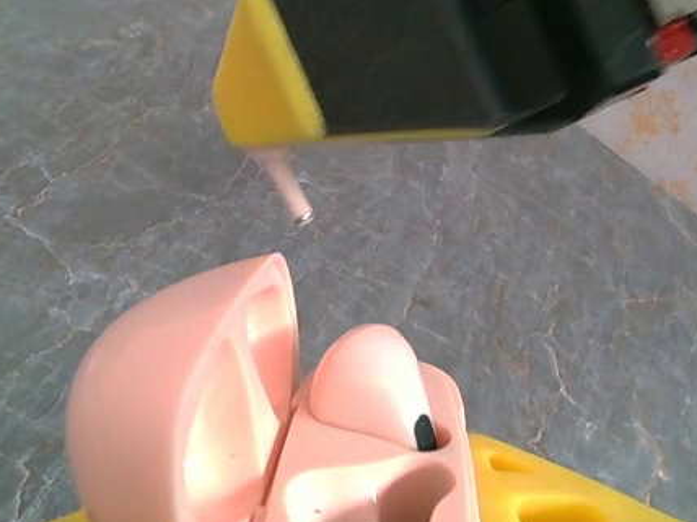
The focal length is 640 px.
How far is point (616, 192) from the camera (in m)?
0.556
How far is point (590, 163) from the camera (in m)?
0.576
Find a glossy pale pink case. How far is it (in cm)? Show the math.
Location: (333, 493)
Endpoints: (67, 442), (466, 436)
Apparent size = √((466 - 67)² + (442 - 436)²) = 399 px
Real size ≈ 4.1 cm
Distance = focal length · real size / apparent size = 640 · 4.1 / 399 = 6.6 cm
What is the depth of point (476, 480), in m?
0.070
